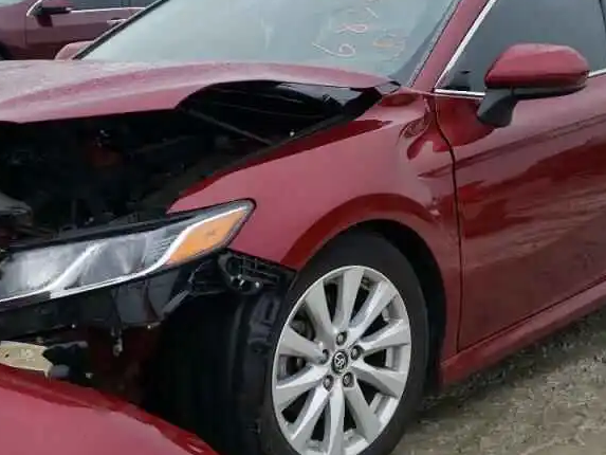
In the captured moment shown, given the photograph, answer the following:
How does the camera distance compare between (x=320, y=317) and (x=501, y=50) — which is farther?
(x=501, y=50)

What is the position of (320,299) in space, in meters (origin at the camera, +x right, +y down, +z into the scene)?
(0.04, 0.18, 2.63)

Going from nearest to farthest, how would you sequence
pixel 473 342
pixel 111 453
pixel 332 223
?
pixel 111 453 < pixel 332 223 < pixel 473 342

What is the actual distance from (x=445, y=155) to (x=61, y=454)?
1475 millimetres

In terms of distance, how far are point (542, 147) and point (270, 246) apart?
1.25 meters

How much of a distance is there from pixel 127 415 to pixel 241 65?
110cm

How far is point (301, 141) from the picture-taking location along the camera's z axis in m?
2.71

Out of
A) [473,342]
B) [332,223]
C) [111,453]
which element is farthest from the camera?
[473,342]

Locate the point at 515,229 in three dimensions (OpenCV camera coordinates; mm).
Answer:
(658, 5, 3240)

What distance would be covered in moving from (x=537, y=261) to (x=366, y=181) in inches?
35.8

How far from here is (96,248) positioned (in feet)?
7.51

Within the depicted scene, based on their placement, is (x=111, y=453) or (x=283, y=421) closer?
(x=111, y=453)

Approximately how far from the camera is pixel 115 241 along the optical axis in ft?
7.57

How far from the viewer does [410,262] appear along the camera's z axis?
2977 millimetres

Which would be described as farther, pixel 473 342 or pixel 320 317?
pixel 473 342

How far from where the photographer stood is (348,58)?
322 cm

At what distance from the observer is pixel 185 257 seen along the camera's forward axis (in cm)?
231

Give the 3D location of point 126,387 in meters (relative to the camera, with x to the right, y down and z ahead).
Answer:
(-0.43, 0.39, 2.51)

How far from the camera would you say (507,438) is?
10.8 ft

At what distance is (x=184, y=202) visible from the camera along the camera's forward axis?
2429mm

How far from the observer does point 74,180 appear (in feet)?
9.00

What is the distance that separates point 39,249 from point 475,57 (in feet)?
5.15

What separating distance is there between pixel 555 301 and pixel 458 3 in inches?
41.3
